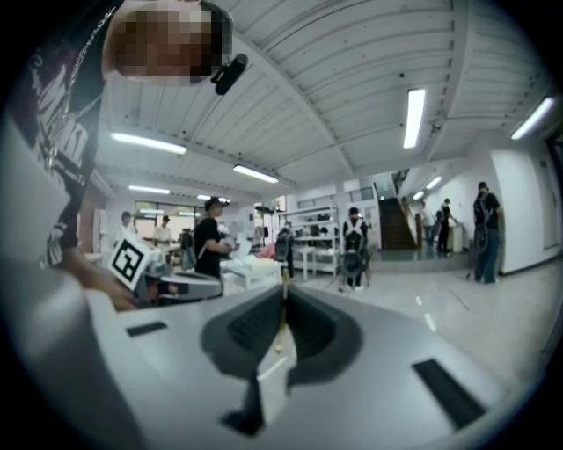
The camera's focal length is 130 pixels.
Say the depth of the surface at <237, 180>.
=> 4.08 m
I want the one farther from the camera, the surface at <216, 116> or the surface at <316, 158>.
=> The surface at <316, 158>
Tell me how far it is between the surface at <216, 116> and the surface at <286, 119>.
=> 1.07 m
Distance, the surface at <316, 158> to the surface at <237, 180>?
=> 2.57 m
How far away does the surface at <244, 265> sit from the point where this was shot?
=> 1.60 m
